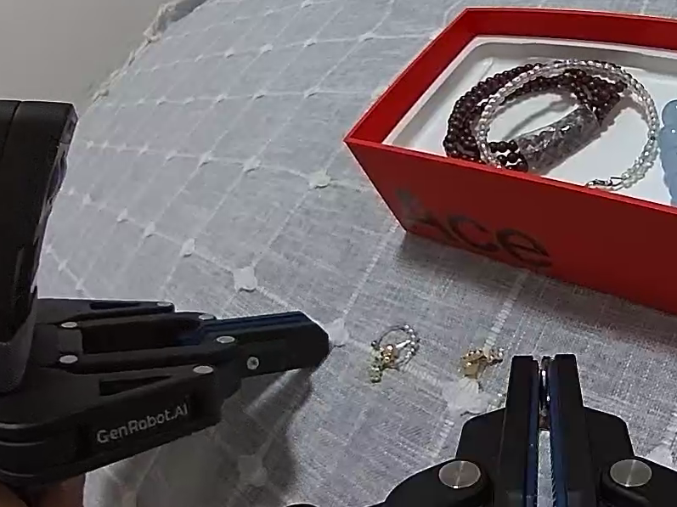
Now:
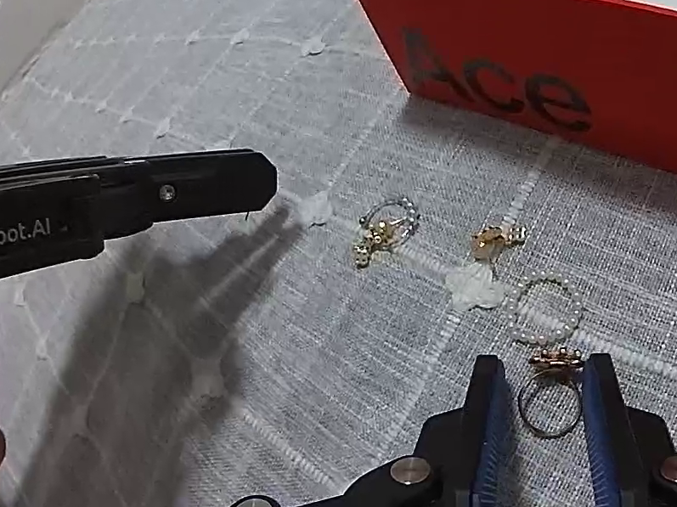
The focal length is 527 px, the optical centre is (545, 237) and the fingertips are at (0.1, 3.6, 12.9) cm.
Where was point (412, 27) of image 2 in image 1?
[402, 187]
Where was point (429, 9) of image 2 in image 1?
[415, 178]
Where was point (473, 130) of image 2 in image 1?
[458, 265]
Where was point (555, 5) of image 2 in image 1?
[514, 185]
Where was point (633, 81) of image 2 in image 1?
[577, 237]
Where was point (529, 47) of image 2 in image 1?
[497, 211]
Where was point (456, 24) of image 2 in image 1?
[437, 190]
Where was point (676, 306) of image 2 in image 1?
[620, 406]
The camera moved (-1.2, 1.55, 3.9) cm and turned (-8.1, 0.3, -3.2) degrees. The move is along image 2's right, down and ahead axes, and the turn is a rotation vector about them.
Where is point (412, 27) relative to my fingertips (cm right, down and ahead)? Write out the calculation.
Match in image 1: (402, 187)
Lens distortion: too large to triangulate
Depth ~ 14.9 cm
Right of the camera ~ -4.1 cm
Down from the camera ~ -6.4 cm
From the fingertips = (right, down, depth) - fingertips = (-4.1, -6.4, 14.9) - (0.1, 3.6, 12.9) = (-4.2, -10.0, 2.0) cm
Would closing now pinch that exact spot? no
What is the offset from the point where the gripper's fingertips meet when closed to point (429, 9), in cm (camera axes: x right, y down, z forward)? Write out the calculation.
Match in image 1: (415, 178)
Lens distortion: too large to triangulate
Depth ~ 13.7 cm
Right of the camera ~ -3.3 cm
Down from the camera ~ -6.5 cm
From the fingertips = (right, down, depth) - fingertips = (-3.3, -6.5, 13.7) - (0.1, 3.6, 12.9) = (-3.4, -10.1, 0.8) cm
Would closing now pinch that exact spot? no
